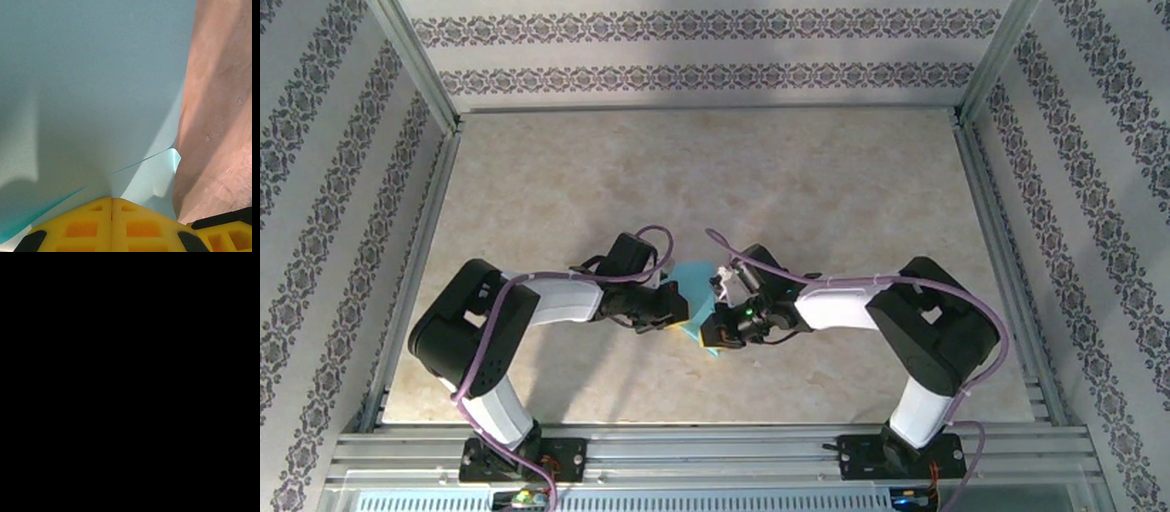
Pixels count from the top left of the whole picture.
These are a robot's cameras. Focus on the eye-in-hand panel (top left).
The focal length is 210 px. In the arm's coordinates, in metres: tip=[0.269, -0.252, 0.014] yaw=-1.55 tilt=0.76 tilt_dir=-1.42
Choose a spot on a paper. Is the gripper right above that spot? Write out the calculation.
Paper: at (65, 91)
Where the gripper would land: (109, 207)
Error right in the picture ~ -0.018 m
Error up in the picture ~ 0.053 m
Picture right, in the arm's axes = (cos(yaw), sin(yaw)) = (cos(-1.55), sin(-1.55)) = (0.021, -1.000)
Picture up, in the arm's axes = (-sin(yaw), cos(yaw)) = (1.000, 0.021)
Move = error right * picture right + error up * picture up = -0.018 * (0.021, -1.000) + 0.053 * (1.000, 0.021) = (0.053, 0.019) m
New position = tip + move = (0.269, -0.252) + (0.053, 0.019) = (0.322, -0.233) m
Distance to move = sqrt(0.053**2 + 0.019**2) = 0.056 m
Lined up (within 0.02 m)? 0.056 >= 0.02, so no
